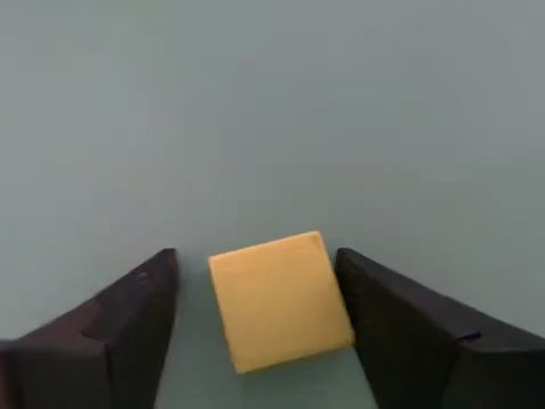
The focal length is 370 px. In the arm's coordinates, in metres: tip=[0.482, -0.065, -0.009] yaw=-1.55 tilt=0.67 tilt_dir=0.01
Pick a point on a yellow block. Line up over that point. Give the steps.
Yellow block: pixel (278, 300)
Spot straight below the gripper: (256, 272)
Gap right in the picture ≈ 0.003 m
Gap up in the picture ≈ -0.010 m
Picture right, in the arm's axes = (cos(yaw), sin(yaw)) = (cos(-1.55), sin(-1.55)) = (0.021, -1.000)
Picture up, in the arm's axes = (-sin(yaw), cos(yaw)) = (1.000, 0.021)
Move = gap right × picture right + gap up × picture up = 0.003 × (0.021, -1.000) + (-0.010) × (1.000, 0.021) = (-0.010, -0.003) m
Target = tip + move = (0.482, -0.065) + (-0.010, -0.003) = (0.472, -0.068) m
Length of the move = √((-0.010)² + (-0.003)²) = 0.010 m
Lined up to begin with (within 0.02 m)? 0.010 < 0.02, so yes
